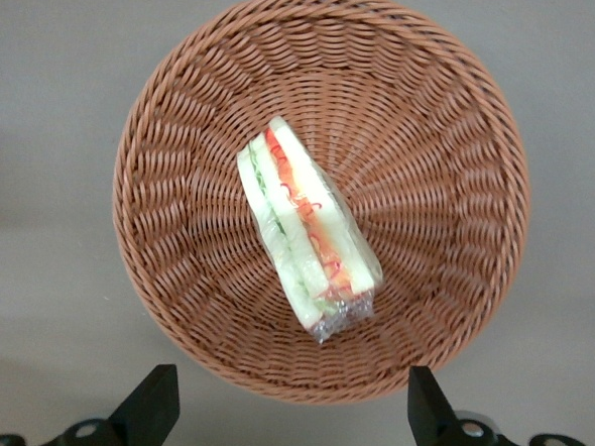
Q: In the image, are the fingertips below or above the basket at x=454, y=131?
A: The fingertips appear below the basket at x=454, y=131 in the image.
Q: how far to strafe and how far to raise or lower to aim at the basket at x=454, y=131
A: About 10.7 cm right and 11.4 cm up.
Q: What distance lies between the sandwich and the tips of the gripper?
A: That's about 8.9 cm.
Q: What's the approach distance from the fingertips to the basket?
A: Around 14.3 cm forward.
